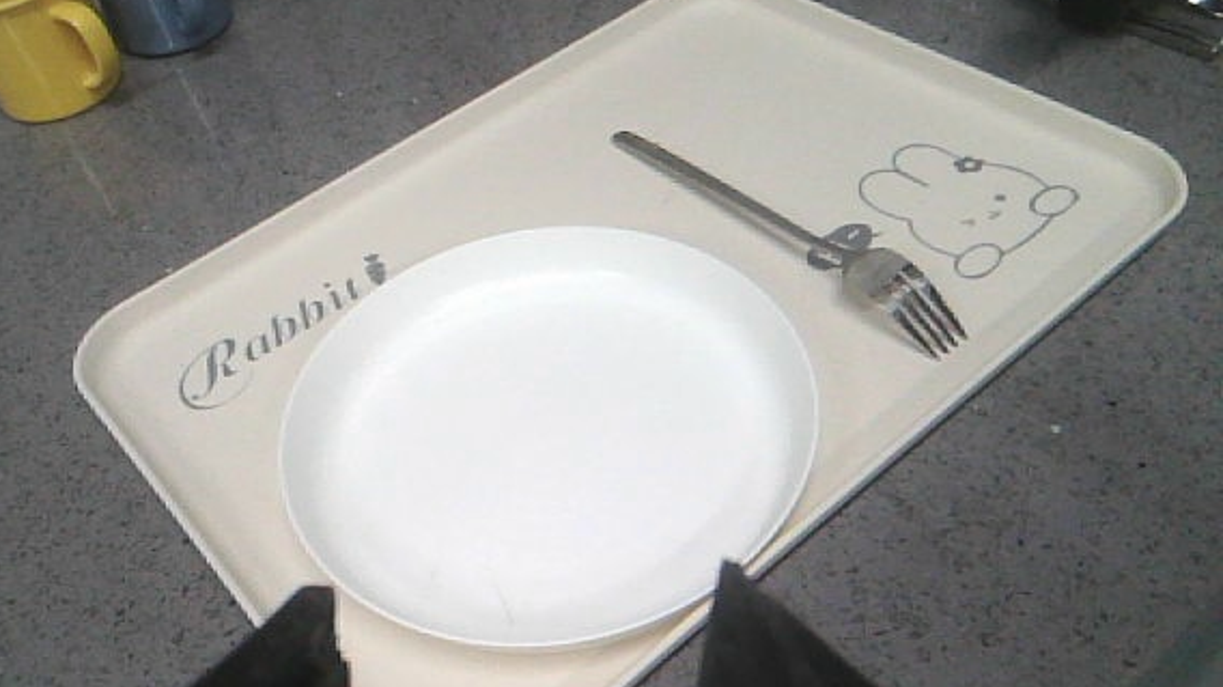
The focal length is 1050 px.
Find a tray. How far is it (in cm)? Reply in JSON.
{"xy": [1010, 192], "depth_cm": 42.5}
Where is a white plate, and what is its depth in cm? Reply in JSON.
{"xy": [560, 418], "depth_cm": 37.8}
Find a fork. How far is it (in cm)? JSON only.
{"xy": [886, 278], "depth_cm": 38.2}
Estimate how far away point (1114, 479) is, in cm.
33.8
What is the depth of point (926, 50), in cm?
47.4
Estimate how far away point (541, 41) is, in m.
0.551
